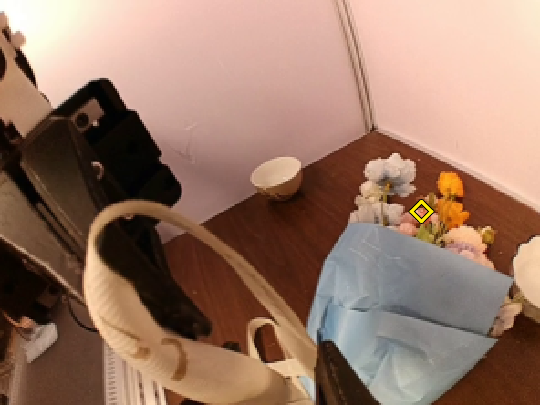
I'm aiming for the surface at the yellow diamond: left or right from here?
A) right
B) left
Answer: A
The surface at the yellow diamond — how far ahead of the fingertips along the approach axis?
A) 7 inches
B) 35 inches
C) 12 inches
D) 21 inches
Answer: C
